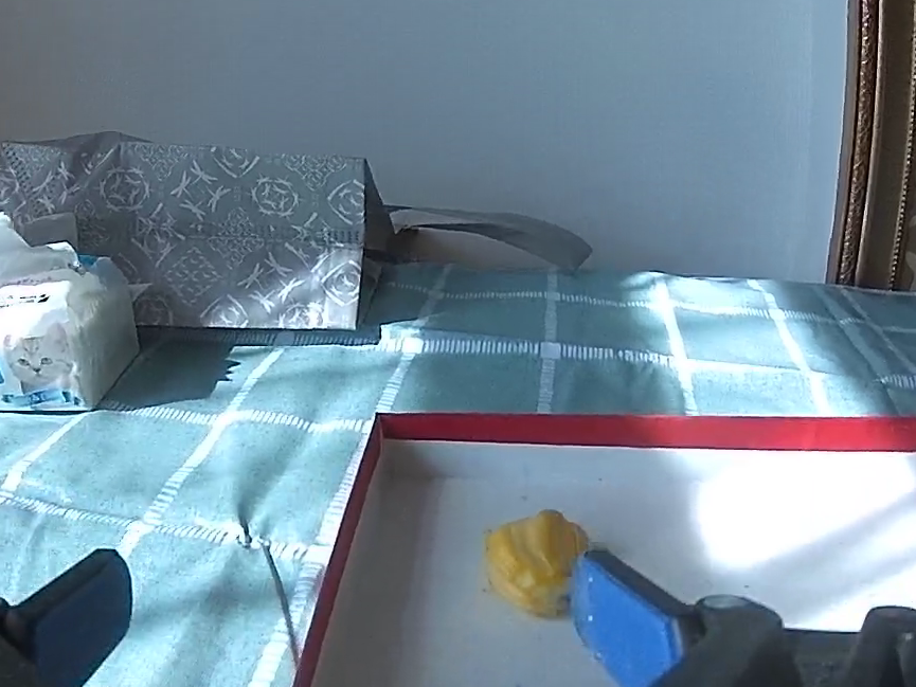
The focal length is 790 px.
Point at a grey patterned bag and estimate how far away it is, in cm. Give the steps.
Location: (210, 236)
Edges: (167, 326), (186, 146)
Apparent size = sqrt((186 - 167)**2 + (326 - 146)**2) = 181 px
Physical size ~ 12.4 cm
Distance = focal length * physical size / apparent size = 790 * 12.4 / 181 = 54.1 cm
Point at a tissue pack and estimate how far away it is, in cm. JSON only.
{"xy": [19, 342], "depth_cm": 43.3}
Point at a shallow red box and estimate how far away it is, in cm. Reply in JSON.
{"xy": [644, 427], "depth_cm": 36.2}
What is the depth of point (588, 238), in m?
0.770
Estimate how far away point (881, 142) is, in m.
0.577
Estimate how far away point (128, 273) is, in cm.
53.8
